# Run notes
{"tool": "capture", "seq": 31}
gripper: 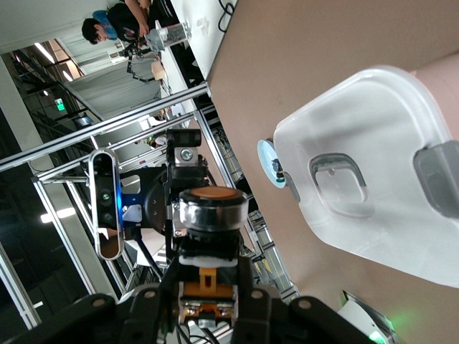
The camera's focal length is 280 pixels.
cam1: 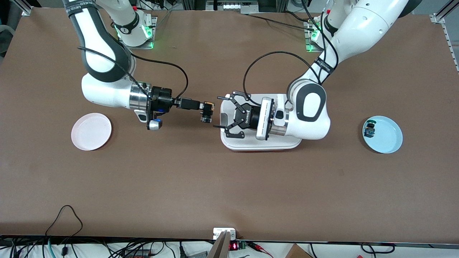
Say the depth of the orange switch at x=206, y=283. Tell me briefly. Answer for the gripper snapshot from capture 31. Approximately 13.6 cm.
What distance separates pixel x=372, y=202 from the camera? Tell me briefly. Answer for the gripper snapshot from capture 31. Roughly 32.8 cm from the viewpoint.
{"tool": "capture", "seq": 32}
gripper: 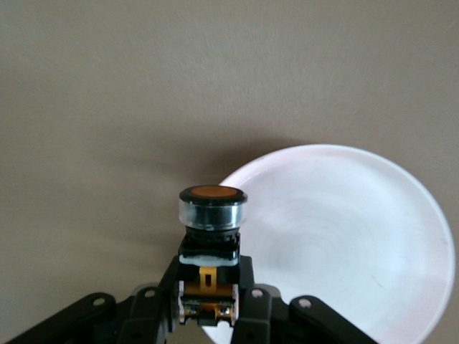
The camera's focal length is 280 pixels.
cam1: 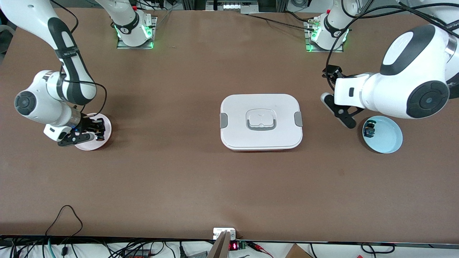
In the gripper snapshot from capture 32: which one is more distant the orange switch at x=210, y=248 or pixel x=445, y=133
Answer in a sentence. Pixel x=445, y=133 is further away.
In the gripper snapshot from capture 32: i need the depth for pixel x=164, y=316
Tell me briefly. 11.3 cm, roughly.
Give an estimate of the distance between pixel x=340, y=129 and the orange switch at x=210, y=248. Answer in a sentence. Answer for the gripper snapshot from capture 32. I'd say 12.5 cm.
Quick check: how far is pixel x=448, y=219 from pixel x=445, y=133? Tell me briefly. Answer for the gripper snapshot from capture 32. Estimated: 6.4 cm.
